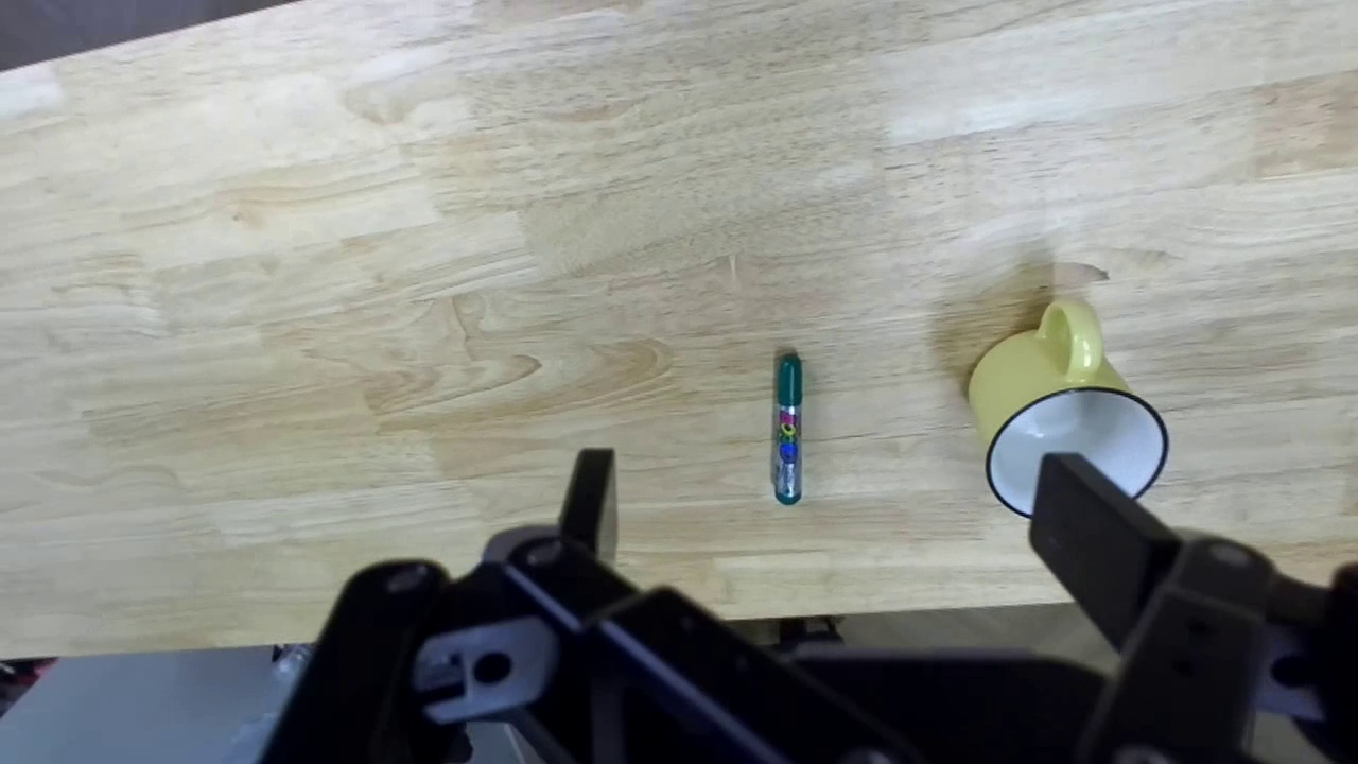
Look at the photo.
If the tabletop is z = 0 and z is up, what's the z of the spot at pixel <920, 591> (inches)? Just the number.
0.0
